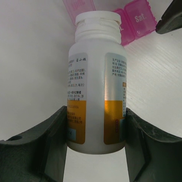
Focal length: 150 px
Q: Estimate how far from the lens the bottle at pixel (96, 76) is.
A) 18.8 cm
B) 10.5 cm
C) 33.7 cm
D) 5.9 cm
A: B)
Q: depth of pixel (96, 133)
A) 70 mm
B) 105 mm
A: B)
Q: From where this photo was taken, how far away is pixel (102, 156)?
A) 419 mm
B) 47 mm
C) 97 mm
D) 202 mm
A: D)
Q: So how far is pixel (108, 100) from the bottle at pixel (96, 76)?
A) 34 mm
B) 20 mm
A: B)
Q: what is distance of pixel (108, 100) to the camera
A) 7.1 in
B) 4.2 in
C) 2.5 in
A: B)
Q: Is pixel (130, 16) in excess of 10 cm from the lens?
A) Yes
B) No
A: A)
